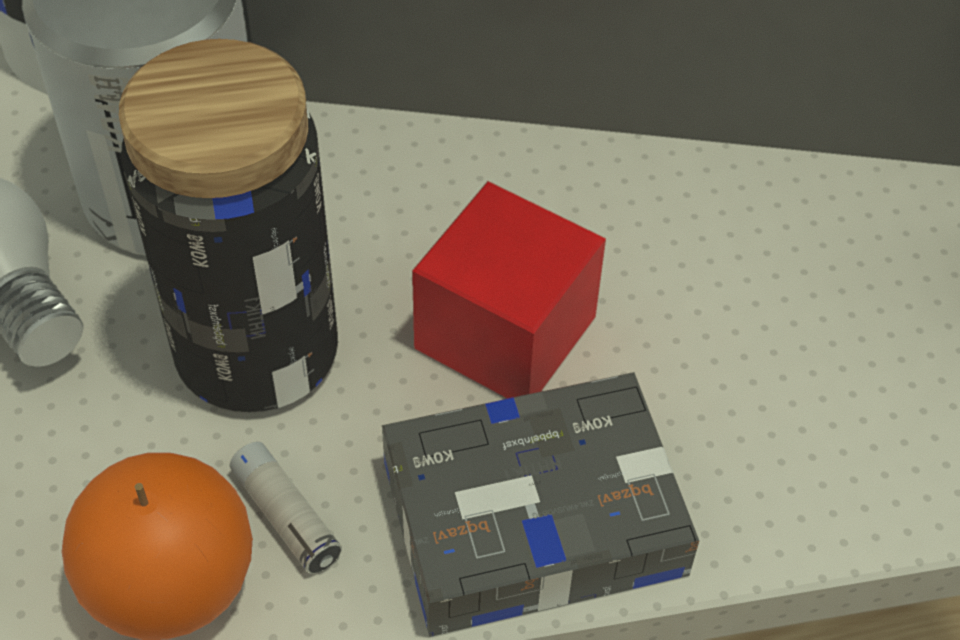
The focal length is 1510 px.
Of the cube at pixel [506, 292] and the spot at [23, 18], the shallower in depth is the cube at pixel [506, 292].
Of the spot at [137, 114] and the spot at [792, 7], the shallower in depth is the spot at [137, 114].
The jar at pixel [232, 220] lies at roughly 455 millimetres from the camera.
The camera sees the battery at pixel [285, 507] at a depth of 508 millimetres.
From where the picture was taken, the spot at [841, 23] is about 570 millimetres away.
